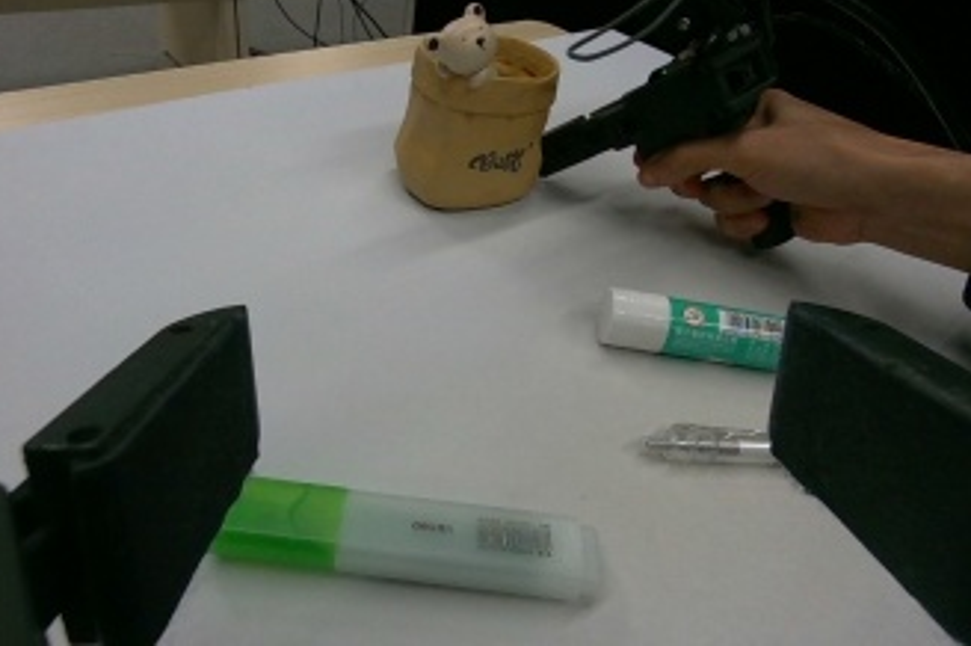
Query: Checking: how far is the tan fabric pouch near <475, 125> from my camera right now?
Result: about 33.3 cm
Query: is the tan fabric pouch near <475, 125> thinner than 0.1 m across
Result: yes
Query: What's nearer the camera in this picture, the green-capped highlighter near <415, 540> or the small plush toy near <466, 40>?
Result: the green-capped highlighter
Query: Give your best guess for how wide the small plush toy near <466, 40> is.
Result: about 2.9 cm
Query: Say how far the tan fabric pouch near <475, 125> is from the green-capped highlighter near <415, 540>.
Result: about 21.4 cm
